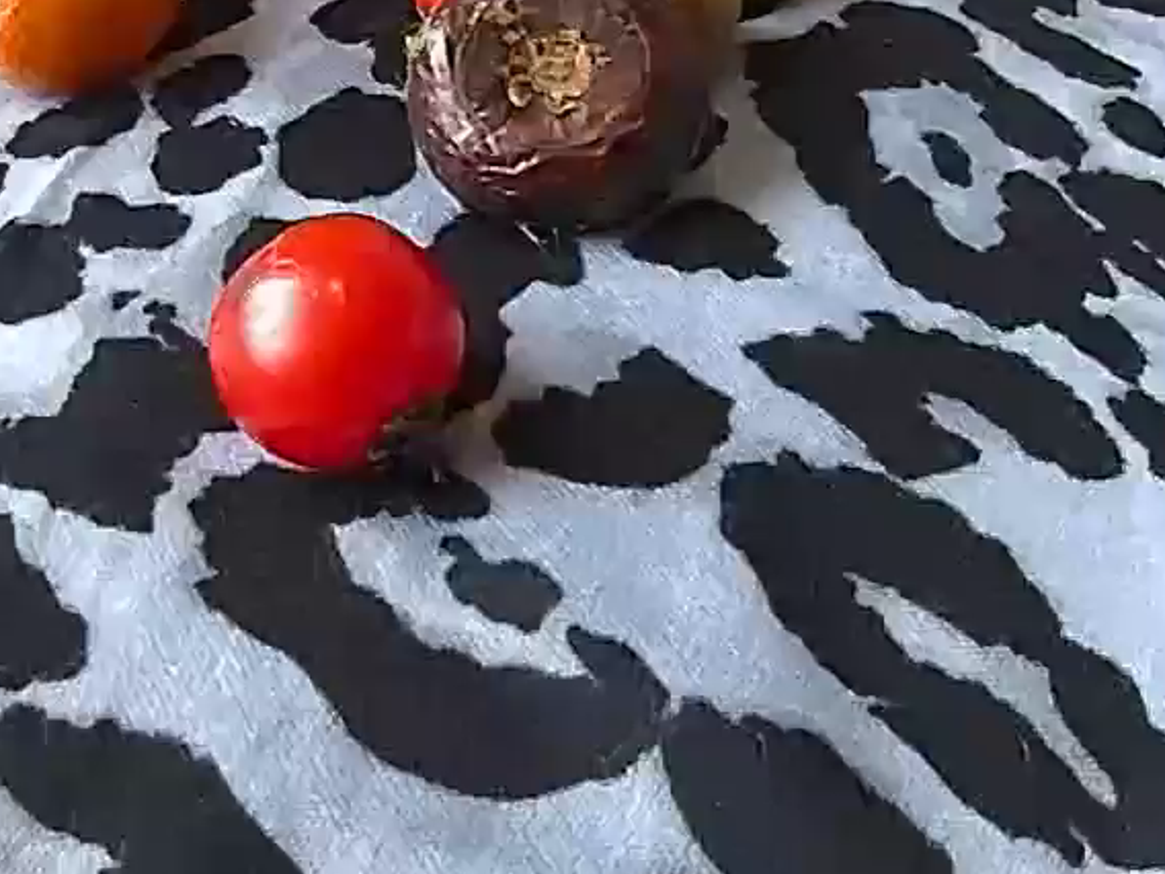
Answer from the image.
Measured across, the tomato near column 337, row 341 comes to 0.029 meters.
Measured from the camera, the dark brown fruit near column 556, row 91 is 0.155 meters away.
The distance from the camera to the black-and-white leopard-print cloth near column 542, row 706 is 0.126 meters.
